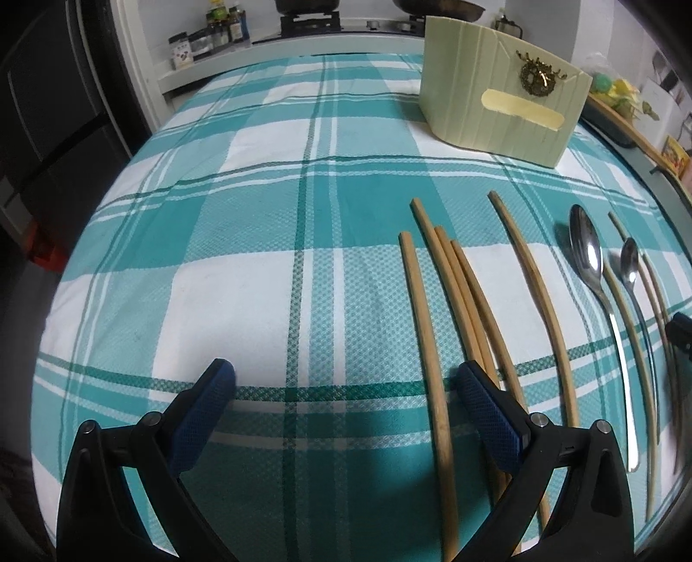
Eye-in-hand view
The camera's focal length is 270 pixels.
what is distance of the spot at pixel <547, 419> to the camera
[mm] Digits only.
60
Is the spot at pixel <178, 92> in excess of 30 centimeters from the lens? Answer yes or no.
Yes.
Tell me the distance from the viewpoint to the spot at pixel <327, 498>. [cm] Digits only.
8.3
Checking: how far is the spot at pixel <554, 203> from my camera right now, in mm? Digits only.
170
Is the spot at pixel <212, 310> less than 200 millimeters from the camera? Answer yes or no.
Yes.
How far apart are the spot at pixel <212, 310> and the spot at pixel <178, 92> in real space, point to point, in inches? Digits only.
28.2
